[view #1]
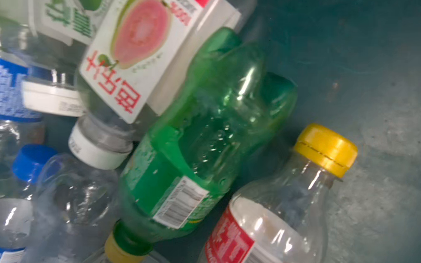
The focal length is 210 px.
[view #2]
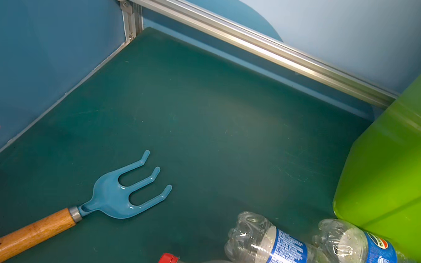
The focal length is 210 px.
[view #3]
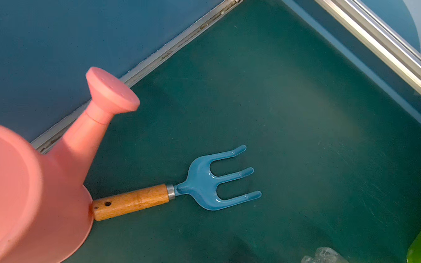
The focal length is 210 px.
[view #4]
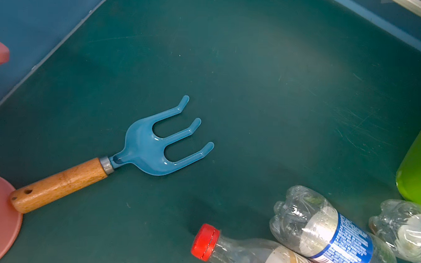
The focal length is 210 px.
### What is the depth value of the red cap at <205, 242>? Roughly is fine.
178 millimetres

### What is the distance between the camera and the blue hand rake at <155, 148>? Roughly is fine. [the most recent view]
244 millimetres

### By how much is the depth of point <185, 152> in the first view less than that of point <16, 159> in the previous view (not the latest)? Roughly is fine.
32 millimetres

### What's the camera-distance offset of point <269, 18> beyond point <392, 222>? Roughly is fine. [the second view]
201 millimetres

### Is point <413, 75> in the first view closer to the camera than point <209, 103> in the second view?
yep

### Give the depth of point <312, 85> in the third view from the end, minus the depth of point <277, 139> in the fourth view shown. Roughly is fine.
227 millimetres

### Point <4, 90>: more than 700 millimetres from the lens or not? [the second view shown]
nope

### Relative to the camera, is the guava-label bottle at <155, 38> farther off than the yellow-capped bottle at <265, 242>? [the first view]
yep

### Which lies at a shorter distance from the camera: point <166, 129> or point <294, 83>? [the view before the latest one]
point <166, 129>

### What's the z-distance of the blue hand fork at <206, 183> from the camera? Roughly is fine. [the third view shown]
267 millimetres

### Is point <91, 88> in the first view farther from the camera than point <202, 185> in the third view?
nope

